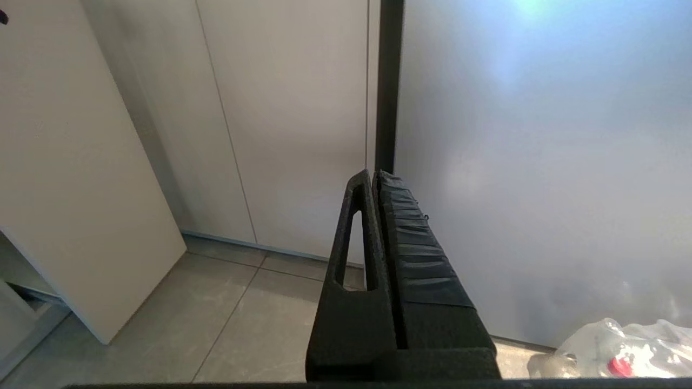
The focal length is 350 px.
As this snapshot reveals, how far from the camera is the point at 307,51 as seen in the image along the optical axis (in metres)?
0.612

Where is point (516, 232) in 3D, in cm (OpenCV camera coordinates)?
(31.1, 6.4, 62.6)

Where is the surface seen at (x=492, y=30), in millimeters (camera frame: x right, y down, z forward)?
(193, -217, 449)

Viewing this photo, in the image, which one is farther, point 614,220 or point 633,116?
point 614,220

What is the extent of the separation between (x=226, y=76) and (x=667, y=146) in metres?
0.727

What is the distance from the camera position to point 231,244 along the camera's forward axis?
113.1cm

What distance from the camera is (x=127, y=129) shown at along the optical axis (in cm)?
77.8

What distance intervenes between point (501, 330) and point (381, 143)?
54.5 centimetres

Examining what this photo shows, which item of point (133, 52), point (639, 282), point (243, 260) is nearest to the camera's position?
point (639, 282)

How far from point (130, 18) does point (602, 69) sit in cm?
79.3

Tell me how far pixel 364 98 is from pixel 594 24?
1.158 feet

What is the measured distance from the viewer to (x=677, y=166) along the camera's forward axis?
47.9 cm

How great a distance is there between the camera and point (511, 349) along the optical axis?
2.710 ft

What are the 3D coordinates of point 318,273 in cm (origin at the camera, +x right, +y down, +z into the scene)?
(-7.7, 22.8, 103.3)

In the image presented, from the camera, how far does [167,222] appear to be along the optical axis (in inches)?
37.79

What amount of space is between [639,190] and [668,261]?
0.536 ft

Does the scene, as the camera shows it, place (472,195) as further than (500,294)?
No

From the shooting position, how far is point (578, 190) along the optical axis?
544mm

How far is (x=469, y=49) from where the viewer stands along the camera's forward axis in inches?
18.53

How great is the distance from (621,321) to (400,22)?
2.337 ft

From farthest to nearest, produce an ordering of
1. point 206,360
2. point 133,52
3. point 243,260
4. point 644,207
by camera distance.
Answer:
point 243,260 > point 206,360 > point 133,52 > point 644,207

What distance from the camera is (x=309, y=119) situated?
0.694m

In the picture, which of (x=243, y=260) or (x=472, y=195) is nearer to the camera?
(x=472, y=195)
